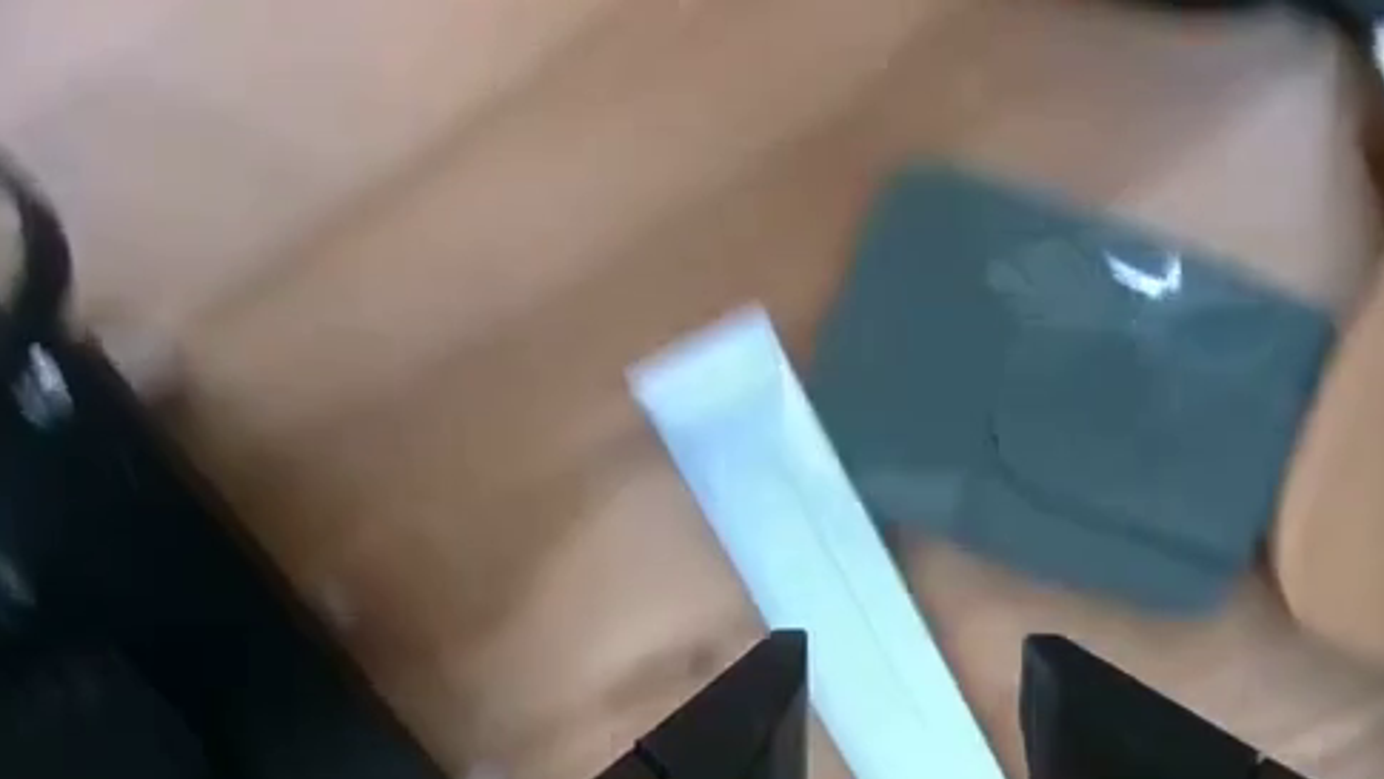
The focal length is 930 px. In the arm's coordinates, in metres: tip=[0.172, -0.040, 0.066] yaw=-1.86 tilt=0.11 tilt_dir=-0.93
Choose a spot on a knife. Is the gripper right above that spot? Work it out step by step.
Knife: pixel (831, 617)
Spot straight below the gripper: (849, 521)
Offset right in the picture: about -0.003 m
Offset up in the picture: about -0.021 m
Picture right, in the arm's axes = (cos(yaw), sin(yaw)) = (cos(-1.86), sin(-1.86)) = (-0.285, -0.958)
Picture up, in the arm's axes = (-sin(yaw), cos(yaw)) = (0.958, -0.285)
Move = offset right * picture right + offset up * picture up = -0.003 * (-0.285, -0.958) + (-0.021) * (0.958, -0.285) = (-0.019, 0.009) m
Target = tip + move = (0.172, -0.040) + (-0.019, 0.009) = (0.153, -0.031) m
Length of the move = sqrt((-0.019)^2 + 0.009^2) = 0.021 m
Lined up (within 0.02 m)? 0.021 >= 0.02, so no
